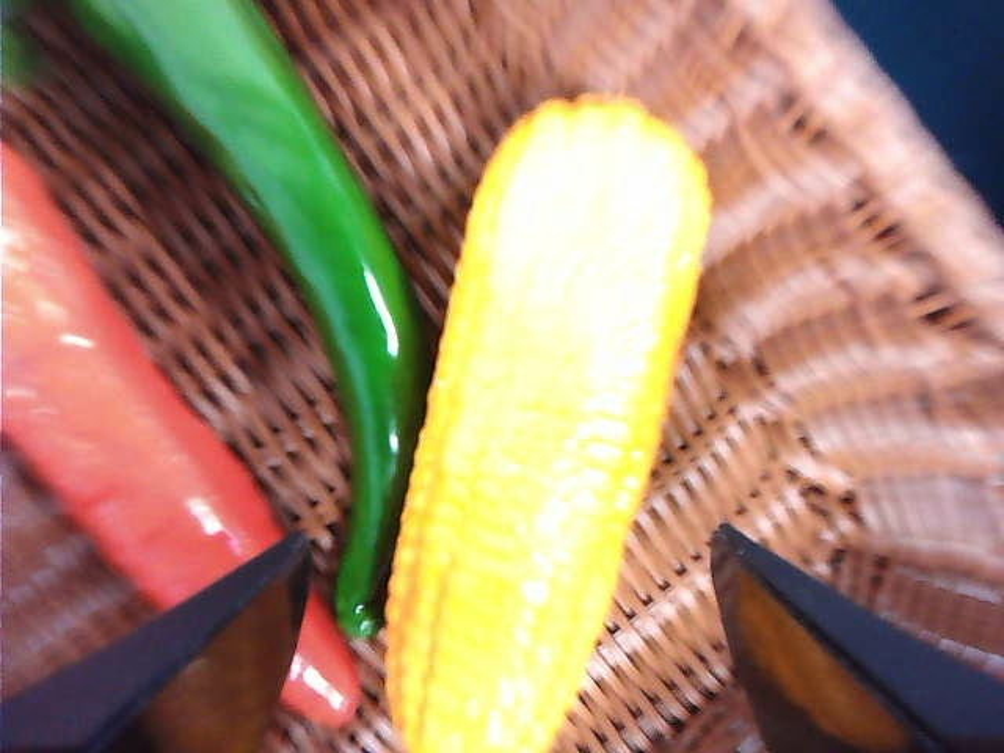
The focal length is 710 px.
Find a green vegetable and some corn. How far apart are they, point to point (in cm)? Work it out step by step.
Green vegetable: pixel (214, 61), depth ≈ 13.8 cm
Corn: pixel (581, 265), depth ≈ 12.5 cm
Difference across the image ≈ 8.1 cm
Depth difference = 13.8 - 12.5 = 1.3 cm
Distance = sqrt(difference across the image^2 + depth difference^2) = sqrt(8.1^2 + 1.3^2) = 8.2 cm
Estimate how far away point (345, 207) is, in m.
0.144
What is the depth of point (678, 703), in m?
0.172
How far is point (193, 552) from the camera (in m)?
0.143
